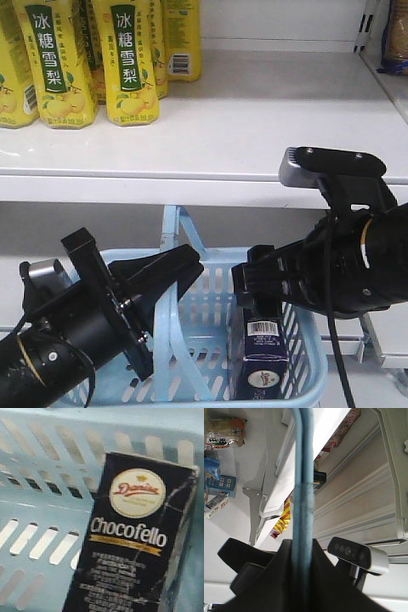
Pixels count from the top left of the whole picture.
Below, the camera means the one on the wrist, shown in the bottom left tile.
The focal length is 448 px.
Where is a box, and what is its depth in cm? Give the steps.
Pixel: (123, 597)
Edge pixels: (69, 586), (157, 608)
Apparent size = √((157 - 69)² + (608 - 586)²) = 91 px
Real size ≈ 3.8 cm
Distance from the camera = focal length · real size / apparent size = 448 · 3.8 / 91 = 18.7 cm
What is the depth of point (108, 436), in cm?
22.3
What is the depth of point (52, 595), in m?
0.36
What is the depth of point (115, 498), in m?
0.18
